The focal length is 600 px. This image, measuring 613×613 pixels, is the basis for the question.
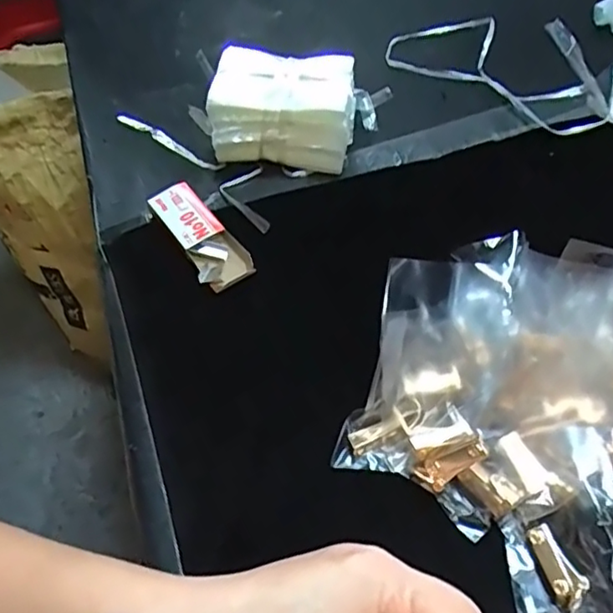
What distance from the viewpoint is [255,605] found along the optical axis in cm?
21.2

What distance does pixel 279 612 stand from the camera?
20.8cm

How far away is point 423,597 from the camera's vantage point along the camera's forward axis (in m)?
0.216

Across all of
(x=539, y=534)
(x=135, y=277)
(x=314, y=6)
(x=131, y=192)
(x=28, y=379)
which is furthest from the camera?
(x=28, y=379)

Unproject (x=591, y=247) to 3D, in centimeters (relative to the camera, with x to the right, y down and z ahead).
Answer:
(13.7, -2.8, 28.7)

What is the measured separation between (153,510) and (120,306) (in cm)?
12.4

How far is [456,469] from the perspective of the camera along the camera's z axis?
28.9 cm

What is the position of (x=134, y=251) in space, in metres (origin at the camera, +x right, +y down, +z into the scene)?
(-0.111, -0.036, 0.386)

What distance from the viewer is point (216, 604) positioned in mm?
215

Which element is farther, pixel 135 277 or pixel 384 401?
pixel 135 277

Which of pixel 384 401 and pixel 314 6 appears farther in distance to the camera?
pixel 314 6

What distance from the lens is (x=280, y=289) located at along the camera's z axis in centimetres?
37.5

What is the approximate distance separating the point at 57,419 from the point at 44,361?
0.126 meters

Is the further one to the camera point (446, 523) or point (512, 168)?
point (512, 168)

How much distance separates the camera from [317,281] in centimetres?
38.1

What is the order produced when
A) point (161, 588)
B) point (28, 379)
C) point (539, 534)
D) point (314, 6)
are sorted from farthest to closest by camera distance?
point (28, 379) > point (314, 6) > point (539, 534) > point (161, 588)

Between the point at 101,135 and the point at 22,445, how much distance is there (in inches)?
33.36

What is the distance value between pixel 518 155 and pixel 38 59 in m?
0.744

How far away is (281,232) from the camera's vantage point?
0.377 meters

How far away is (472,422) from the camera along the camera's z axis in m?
0.299

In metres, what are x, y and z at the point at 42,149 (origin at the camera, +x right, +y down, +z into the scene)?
(-0.345, -0.205, 0.782)

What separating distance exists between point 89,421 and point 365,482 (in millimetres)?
909

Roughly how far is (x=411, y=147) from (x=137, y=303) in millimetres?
225
